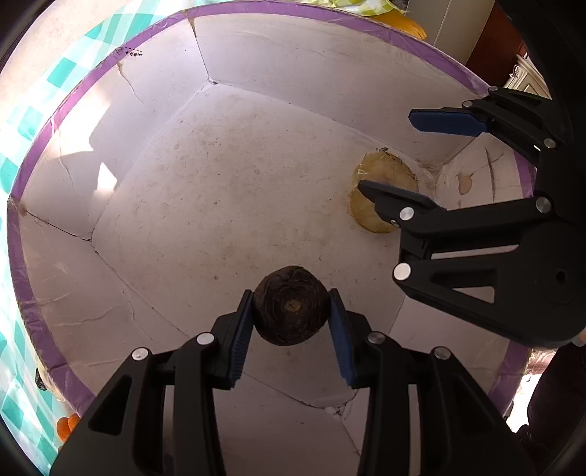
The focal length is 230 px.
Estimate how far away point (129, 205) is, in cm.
17.8
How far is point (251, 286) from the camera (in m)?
0.162
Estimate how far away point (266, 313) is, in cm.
10.6
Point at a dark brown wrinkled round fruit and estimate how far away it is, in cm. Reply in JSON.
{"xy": [292, 301], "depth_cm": 10.7}
